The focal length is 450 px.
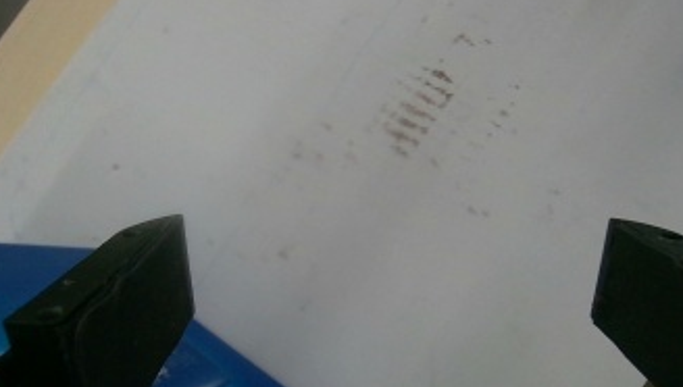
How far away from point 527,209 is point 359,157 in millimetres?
129

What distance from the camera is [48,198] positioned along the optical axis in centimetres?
37.1

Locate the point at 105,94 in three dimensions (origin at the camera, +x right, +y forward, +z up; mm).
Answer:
(-195, 376, 82)

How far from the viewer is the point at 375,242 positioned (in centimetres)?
33.5

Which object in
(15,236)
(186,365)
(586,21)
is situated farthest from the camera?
(15,236)

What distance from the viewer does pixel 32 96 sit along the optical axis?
0.386 meters

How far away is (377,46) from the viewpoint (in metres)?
0.353

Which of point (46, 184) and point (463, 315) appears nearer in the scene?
point (463, 315)

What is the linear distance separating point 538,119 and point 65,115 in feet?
1.239

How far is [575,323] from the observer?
1.022 ft

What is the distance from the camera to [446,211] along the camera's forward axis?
33.1cm

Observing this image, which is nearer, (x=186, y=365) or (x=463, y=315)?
(x=186, y=365)

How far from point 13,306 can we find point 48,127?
0.212 m

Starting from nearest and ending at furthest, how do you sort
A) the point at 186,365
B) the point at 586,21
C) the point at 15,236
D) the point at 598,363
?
the point at 186,365 → the point at 598,363 → the point at 586,21 → the point at 15,236

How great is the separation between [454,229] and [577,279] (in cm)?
9.2

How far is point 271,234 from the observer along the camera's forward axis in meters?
0.345

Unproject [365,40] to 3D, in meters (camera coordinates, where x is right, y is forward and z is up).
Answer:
(0.019, 0.355, 0.119)

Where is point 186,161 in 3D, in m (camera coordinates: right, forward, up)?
(-0.123, 0.360, 0.025)

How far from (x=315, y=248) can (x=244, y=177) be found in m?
0.078

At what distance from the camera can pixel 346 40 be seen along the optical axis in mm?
357

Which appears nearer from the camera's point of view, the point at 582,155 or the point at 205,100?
the point at 582,155

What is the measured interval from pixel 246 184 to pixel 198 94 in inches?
3.32

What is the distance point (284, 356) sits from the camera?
0.332 metres
